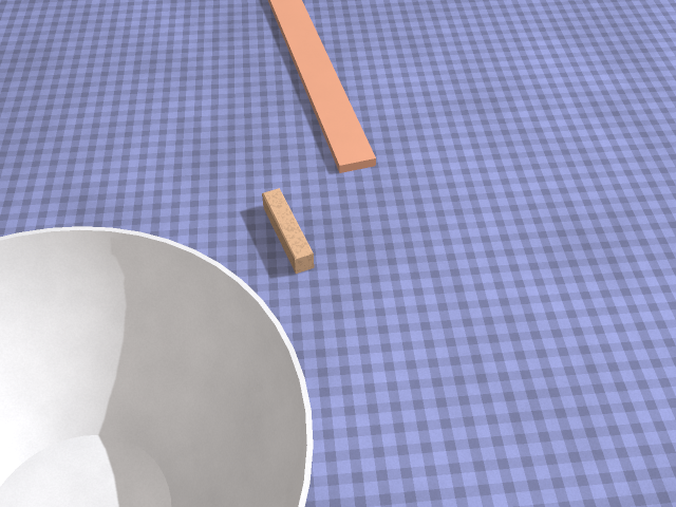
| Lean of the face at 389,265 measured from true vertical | 90° |
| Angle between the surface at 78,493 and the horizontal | 0° |
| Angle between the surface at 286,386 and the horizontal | 64° |
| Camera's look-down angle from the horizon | 50° |
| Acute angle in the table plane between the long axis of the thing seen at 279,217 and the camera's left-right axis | 67° |
